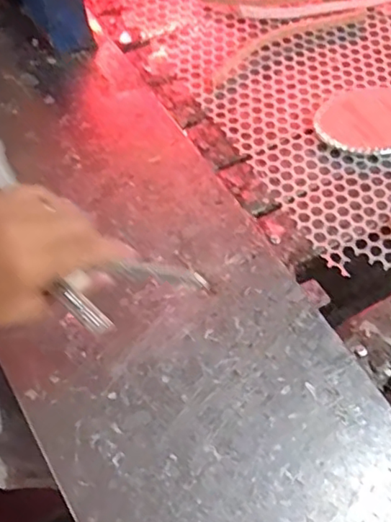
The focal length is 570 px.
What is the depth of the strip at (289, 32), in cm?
65.7
